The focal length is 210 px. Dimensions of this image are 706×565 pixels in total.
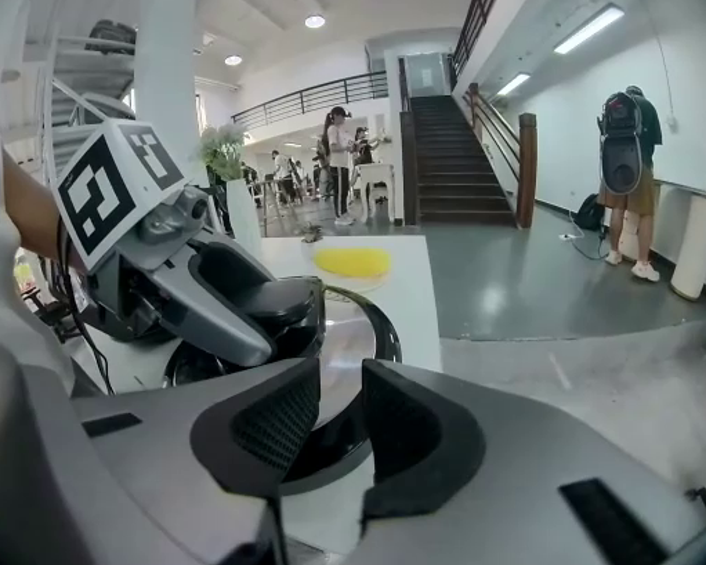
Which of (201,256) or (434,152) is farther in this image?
(434,152)

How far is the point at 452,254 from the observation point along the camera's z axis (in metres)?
1.652

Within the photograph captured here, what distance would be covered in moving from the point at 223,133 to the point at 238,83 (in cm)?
831.4

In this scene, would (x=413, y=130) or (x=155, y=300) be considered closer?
(x=155, y=300)

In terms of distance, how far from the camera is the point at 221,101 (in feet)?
15.036

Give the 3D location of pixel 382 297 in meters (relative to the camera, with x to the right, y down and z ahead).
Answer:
(0.045, 0.024, 0.328)

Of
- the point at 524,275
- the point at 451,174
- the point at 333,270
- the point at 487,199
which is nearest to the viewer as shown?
the point at 333,270

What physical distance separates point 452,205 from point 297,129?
5793mm

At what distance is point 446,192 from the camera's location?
8.155 feet

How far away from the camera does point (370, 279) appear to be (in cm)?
37.2

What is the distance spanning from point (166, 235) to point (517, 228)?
9.031ft

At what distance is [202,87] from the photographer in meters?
3.823

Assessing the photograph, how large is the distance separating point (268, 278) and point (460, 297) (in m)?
1.226

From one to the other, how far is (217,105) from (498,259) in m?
8.292

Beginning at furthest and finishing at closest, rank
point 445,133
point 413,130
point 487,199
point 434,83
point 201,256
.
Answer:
point 434,83, point 445,133, point 487,199, point 413,130, point 201,256

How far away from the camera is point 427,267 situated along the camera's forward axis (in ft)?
1.303

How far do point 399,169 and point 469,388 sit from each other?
247.1 centimetres

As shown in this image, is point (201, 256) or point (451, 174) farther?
point (451, 174)

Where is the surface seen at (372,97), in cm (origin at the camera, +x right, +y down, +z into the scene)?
(64.0, -534.4, 473.4)

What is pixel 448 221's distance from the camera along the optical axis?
234.1 centimetres

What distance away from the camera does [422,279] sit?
0.361 metres

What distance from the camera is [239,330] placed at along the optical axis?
0.402ft

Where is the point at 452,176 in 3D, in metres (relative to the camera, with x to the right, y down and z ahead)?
(1.437, -1.477, 2.605)
